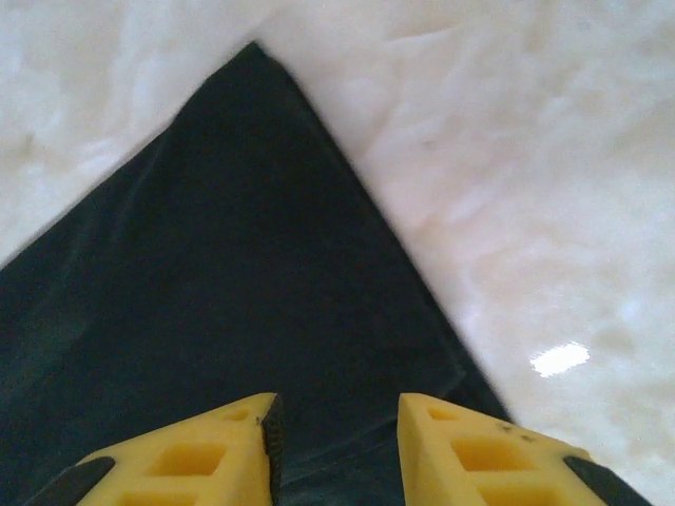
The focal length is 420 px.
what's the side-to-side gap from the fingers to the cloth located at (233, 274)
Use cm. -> 4.2 cm to the left
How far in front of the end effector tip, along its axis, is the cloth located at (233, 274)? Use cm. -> roughly 7.7 cm
